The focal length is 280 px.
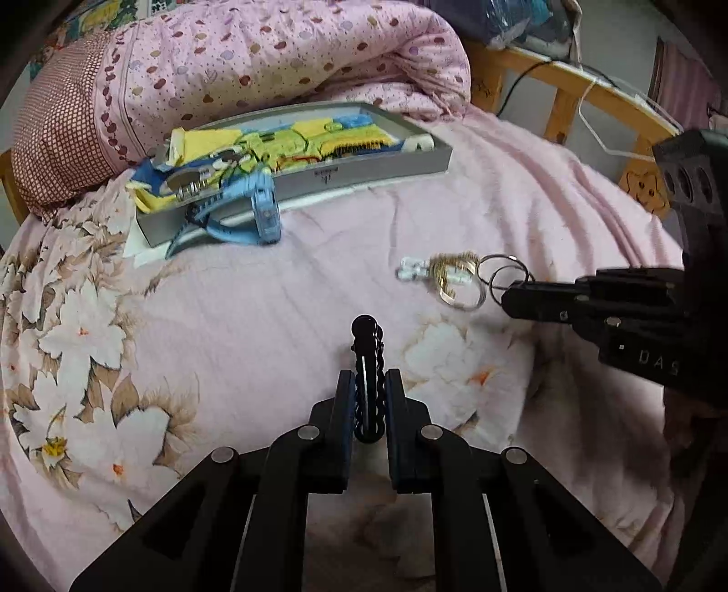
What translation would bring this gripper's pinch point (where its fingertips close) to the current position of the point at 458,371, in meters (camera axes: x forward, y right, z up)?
(0.018, 0.052, -0.002)

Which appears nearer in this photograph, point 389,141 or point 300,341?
point 300,341

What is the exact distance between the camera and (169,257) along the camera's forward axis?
190mm

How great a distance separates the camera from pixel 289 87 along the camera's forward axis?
0.333 meters

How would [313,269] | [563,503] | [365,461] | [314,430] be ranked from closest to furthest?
[563,503]
[314,430]
[365,461]
[313,269]

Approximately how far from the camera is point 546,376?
0.140 metres

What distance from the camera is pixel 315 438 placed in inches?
2.95

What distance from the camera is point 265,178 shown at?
184mm

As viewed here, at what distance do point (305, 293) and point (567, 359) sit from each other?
179 mm

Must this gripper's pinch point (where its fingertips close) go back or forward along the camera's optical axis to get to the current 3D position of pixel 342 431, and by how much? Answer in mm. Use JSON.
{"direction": "back", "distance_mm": 50}

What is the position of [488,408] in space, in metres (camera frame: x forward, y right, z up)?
(0.125, 0.062, -0.051)

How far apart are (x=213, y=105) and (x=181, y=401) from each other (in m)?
0.423

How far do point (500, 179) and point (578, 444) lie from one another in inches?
11.64

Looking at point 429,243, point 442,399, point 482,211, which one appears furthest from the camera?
point 482,211

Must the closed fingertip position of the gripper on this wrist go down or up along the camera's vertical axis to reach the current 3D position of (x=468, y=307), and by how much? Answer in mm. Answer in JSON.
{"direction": "up", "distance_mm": 34}

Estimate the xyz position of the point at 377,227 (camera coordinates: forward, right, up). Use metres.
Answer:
(0.222, 0.010, 0.065)

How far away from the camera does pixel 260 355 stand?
145 mm

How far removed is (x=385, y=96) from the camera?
412mm

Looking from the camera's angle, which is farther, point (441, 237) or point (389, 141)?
point (389, 141)

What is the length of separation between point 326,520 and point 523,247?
0.243m

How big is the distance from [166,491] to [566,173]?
0.570 m

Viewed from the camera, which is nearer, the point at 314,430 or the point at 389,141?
the point at 314,430

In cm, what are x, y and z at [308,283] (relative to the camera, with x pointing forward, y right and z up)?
(18.1, -3.8, 1.5)

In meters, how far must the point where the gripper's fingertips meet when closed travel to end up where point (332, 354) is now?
0.029

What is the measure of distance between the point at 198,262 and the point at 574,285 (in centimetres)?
25.3

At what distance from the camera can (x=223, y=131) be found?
0.331 metres

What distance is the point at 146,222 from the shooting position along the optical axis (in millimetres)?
180
